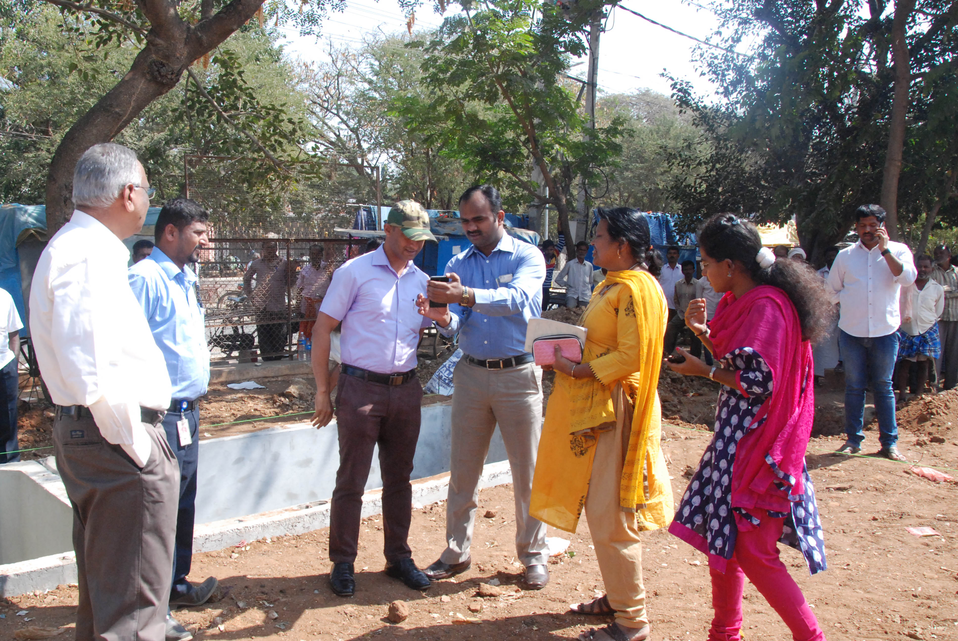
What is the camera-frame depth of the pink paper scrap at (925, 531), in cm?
366.2
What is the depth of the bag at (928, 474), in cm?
455.4
